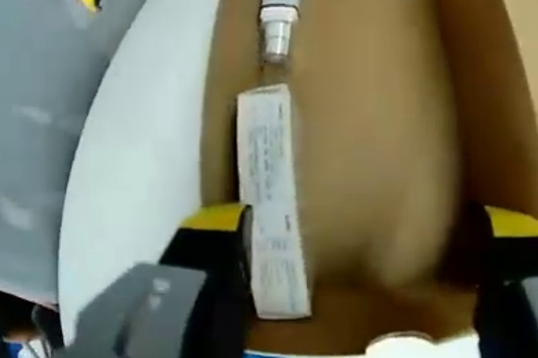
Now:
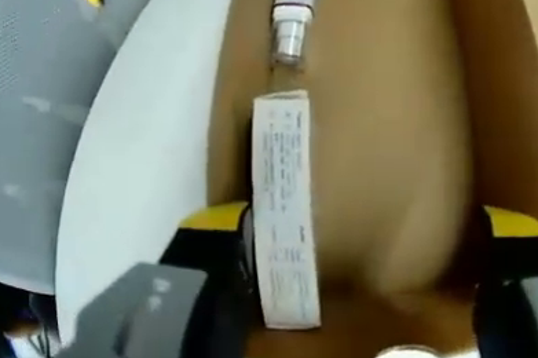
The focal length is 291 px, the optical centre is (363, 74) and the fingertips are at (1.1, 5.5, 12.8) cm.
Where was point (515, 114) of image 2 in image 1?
[498, 105]
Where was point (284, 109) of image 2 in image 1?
[266, 102]
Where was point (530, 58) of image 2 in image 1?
[510, 51]
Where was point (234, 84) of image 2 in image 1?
[224, 83]
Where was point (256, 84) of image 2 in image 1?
[247, 83]
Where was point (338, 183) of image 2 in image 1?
[325, 175]
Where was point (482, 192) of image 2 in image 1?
[472, 182]
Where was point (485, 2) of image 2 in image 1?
out of view
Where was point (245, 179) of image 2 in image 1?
[232, 172]
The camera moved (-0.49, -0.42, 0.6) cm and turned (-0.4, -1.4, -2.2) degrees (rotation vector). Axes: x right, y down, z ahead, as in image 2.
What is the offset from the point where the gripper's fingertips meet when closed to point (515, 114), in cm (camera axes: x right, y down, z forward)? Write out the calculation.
In image 1: (498, 105)
Lens distortion: too large to triangulate
Depth by eye ≈ 14.9 cm
Right of the camera ≈ 8.7 cm
Down from the camera ≈ 2.3 cm
From the fingertips = (right, down, depth) - fingertips = (8.7, 2.3, 14.9) - (1.1, 5.5, 12.8) = (7.6, -3.2, 2.1) cm
Would closing now pinch that exact spot? no
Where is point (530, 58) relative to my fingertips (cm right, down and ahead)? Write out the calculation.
In image 1: (510, 51)
Lens distortion: too large to triangulate
Depth by eye ≈ 13.7 cm
Right of the camera ≈ 8.9 cm
Down from the camera ≈ -0.9 cm
From the fingertips = (right, down, depth) - fingertips = (8.9, -0.9, 13.7) - (1.1, 5.5, 12.8) = (7.8, -6.4, 0.9) cm
Would closing now pinch that exact spot? no
